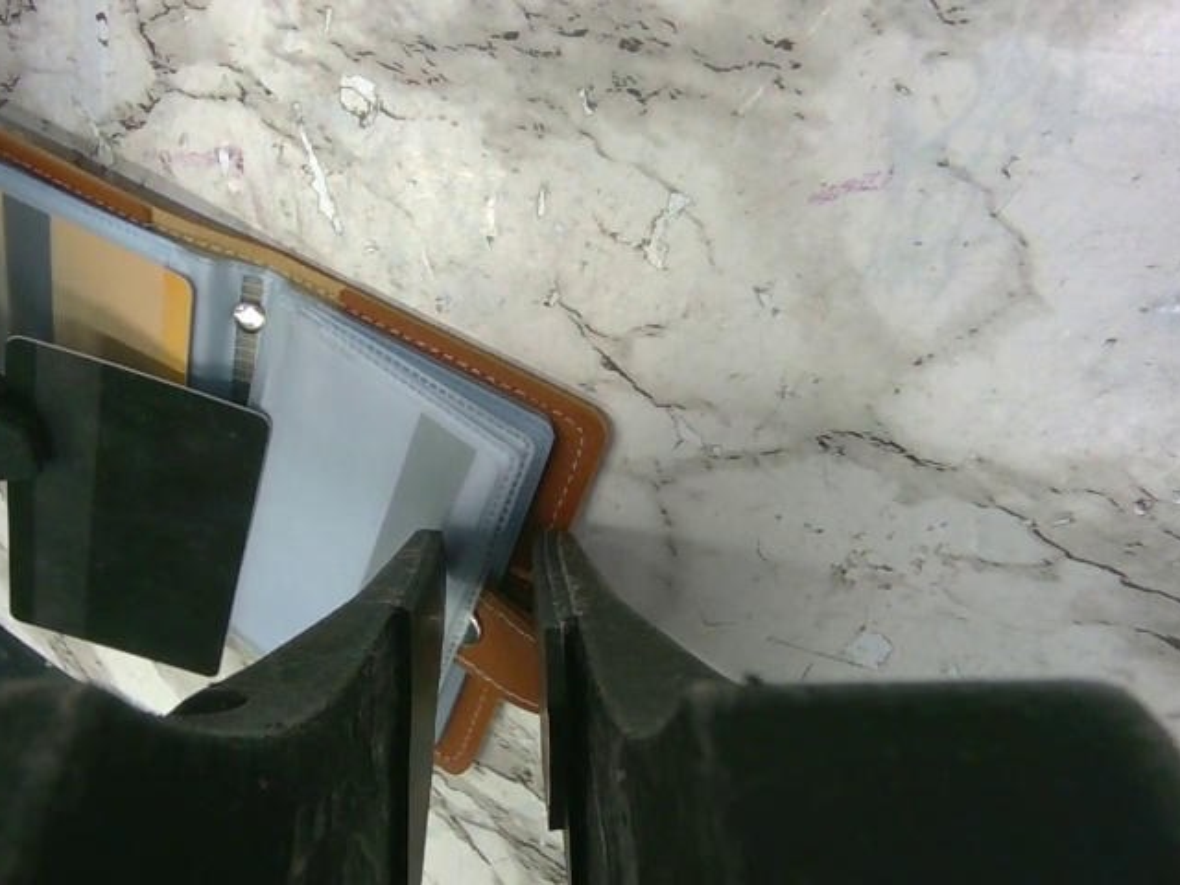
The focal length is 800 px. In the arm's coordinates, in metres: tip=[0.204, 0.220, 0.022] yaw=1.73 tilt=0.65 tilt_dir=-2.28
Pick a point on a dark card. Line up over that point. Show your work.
Dark card: at (135, 504)
Spot straight below the gripper: (495, 543)
Offset right in the image ~ -0.084 m
Offset up in the image ~ -0.005 m, ignoring height (the point only appears above the landing spot because of the viewpoint)
Image right, in the arm's axes = (cos(yaw), sin(yaw)) = (cos(1.73), sin(1.73)) = (-0.159, 0.987)
Image up, in the arm's axes = (-sin(yaw), cos(yaw)) = (-0.987, -0.159)
Move = offset right * image right + offset up * image up = -0.084 * (-0.159, 0.987) + (-0.005) * (-0.987, -0.159) = (0.018, -0.082) m
Target = tip + move = (0.204, 0.220) + (0.018, -0.082) = (0.222, 0.138) m
Distance to move = sqrt(0.018**2 + (-0.082)**2) = 0.084 m
Lined up already (within 0.02 m)? 0.084 >= 0.02, so no
